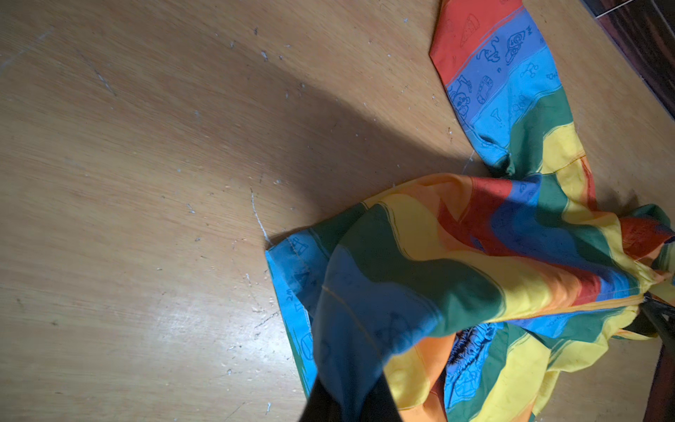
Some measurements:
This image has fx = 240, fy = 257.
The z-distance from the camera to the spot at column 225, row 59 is 19.4 cm.
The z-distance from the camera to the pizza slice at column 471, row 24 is 25.4 cm.
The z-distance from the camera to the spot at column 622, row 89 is 40.2 cm.
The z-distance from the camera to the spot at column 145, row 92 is 17.7 cm.
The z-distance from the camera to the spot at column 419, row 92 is 26.2 cm.
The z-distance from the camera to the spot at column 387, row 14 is 24.3 cm.
